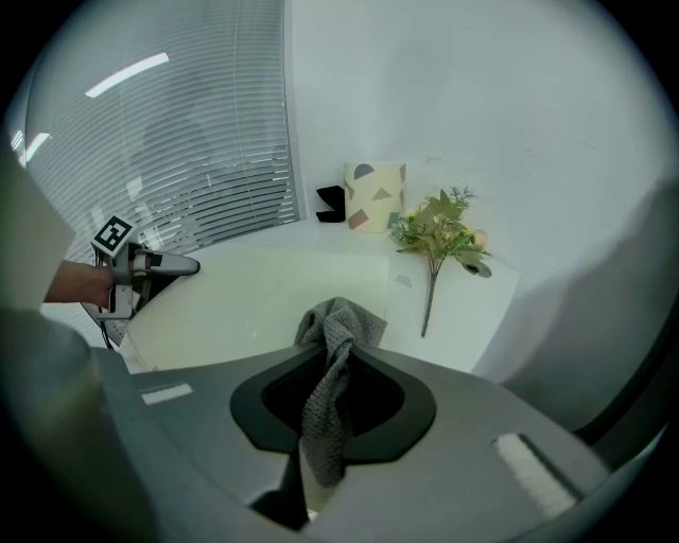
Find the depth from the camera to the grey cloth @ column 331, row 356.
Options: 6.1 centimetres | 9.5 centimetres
9.5 centimetres

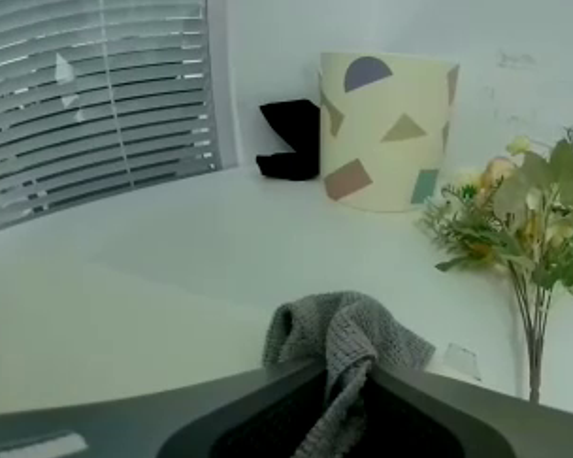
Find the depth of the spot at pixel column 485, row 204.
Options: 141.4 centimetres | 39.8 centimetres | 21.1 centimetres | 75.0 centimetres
21.1 centimetres

